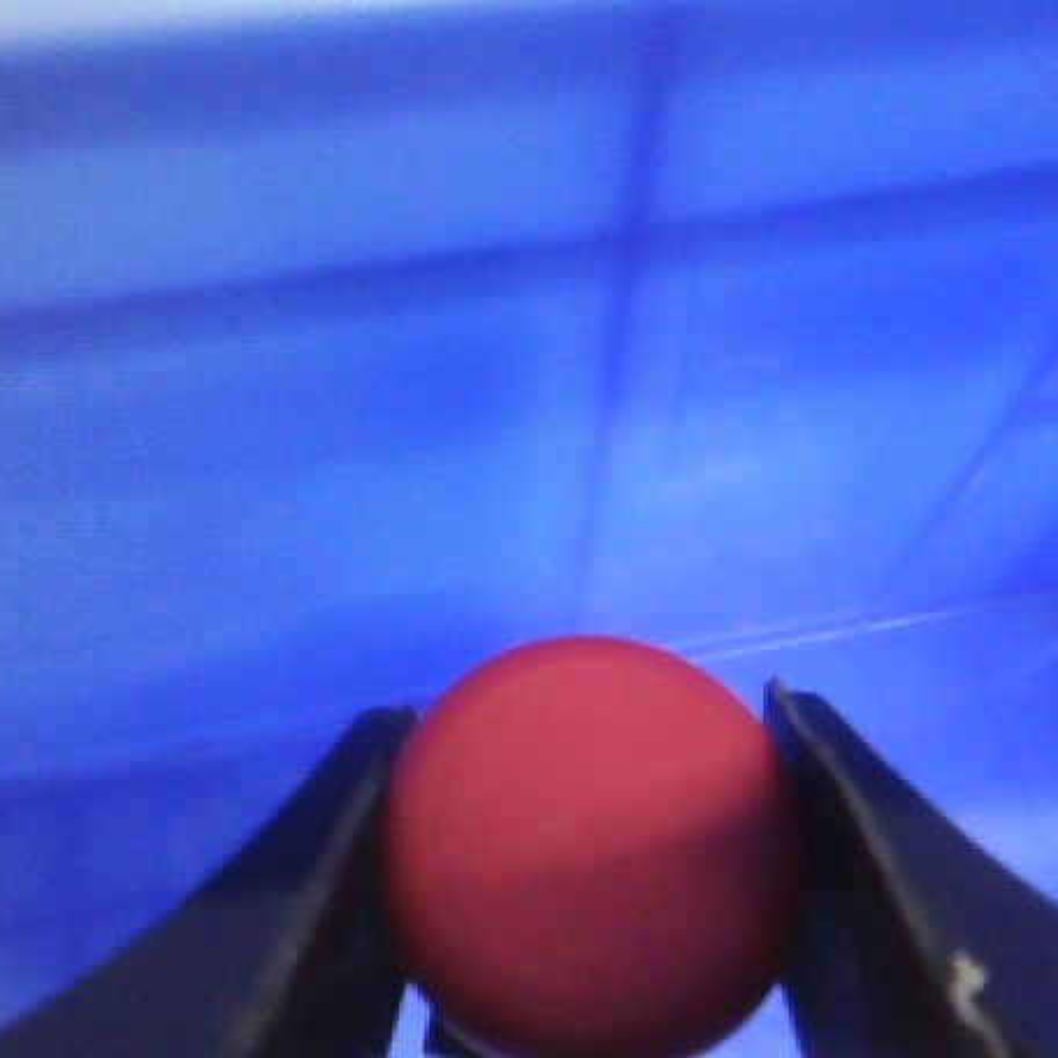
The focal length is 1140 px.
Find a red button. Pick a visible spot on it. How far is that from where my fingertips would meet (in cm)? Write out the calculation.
Where the fingertips would meet: pixel (597, 788), depth ~ 11.7 cm
Red button: pixel (592, 838), depth ~ 9.8 cm
Forward = object depth - fingertip depth = 9.8 - 11.7 = -1.9 cm
Right of the fingertips ~ -0.1 cm
Down from the fingertips ~ -0.1 cm
Distance = sqrt(forward**2 + right**2 + down**2) = sqrt((-1.9)**2 + (-0.1)**2 + (-0.1)**2) = 1.9 cm
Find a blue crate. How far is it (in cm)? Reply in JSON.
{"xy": [346, 321], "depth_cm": 12.6}
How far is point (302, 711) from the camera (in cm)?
21.4
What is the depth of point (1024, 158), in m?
0.132
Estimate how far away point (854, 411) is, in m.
0.171
